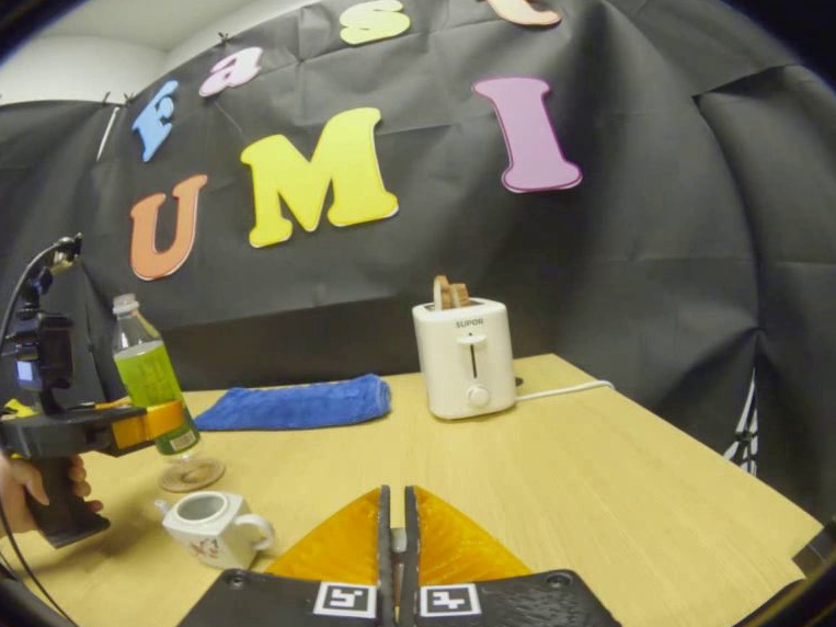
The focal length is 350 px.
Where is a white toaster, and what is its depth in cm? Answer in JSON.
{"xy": [460, 334], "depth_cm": 43.9}
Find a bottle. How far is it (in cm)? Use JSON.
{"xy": [139, 348], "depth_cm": 27.2}
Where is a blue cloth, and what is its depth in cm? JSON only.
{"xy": [315, 406], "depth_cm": 55.6}
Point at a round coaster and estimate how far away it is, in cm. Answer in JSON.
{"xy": [193, 474], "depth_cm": 34.7}
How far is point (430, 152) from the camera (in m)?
0.606
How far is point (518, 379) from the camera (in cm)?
57.5
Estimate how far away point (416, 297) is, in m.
0.671
